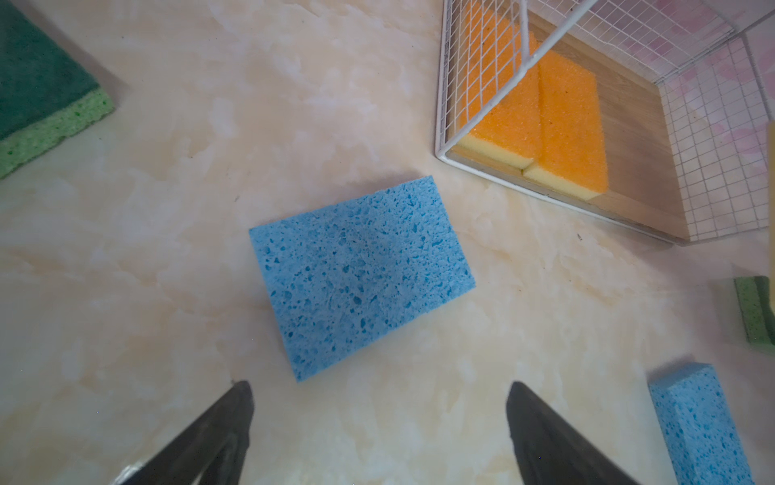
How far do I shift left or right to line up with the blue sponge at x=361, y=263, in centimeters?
Left by 0.8 centimetres.
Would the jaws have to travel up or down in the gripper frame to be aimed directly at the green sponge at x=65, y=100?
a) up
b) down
a) up
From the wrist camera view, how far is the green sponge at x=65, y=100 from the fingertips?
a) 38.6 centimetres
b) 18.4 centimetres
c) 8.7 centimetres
b) 18.4 centimetres
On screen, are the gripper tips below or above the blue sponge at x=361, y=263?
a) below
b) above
a) below
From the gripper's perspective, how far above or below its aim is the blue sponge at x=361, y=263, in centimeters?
Up by 0.8 centimetres.
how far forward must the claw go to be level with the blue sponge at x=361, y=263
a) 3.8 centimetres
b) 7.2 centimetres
b) 7.2 centimetres
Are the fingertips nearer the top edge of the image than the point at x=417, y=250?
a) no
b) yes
a) no
